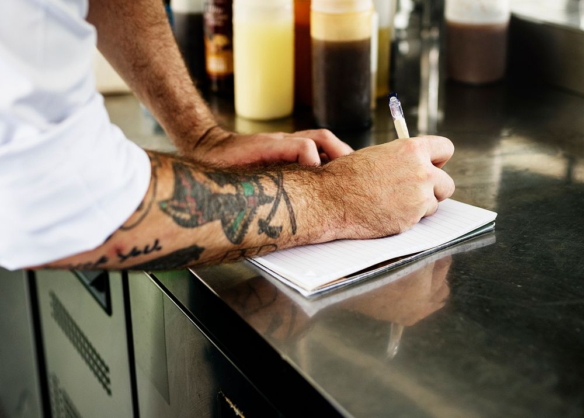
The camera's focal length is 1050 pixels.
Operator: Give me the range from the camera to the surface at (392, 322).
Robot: Roughly 75.5 cm
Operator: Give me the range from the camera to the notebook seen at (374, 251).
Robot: Roughly 83.8 cm
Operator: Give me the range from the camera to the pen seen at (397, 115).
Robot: Roughly 92.2 cm
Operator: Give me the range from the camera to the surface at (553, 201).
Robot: Roughly 94.5 cm
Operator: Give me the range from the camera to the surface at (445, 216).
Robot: Roughly 90.2 cm
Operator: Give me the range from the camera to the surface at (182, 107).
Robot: Roughly 110.5 cm
